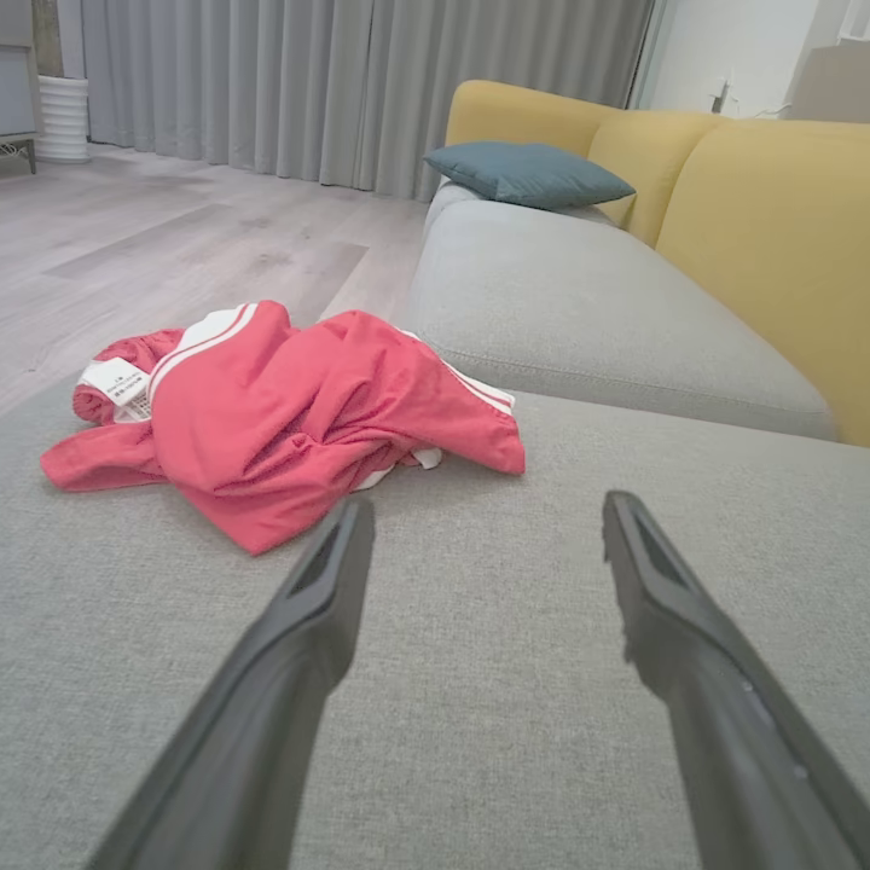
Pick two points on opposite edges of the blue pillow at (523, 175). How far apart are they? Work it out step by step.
Real span ≈ 54.5 cm
Edge pixels: (438, 170), (623, 181)
Span in pixels = √((623 - 438)² + (181 - 170)²) = 185 px
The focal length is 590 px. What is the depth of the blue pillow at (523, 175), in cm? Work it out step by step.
Depth = focal length · real span / span in pixels = 590 · 54.5 / 185 = 173.8 cm
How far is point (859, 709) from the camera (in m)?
0.253
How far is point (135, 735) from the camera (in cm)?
19.8
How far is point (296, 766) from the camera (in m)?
0.068
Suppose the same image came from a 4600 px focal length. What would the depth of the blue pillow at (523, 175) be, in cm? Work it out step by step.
Depth = focal length · real span / span in pixels = 4600 · 54.5 / 185 = 1355.1 cm
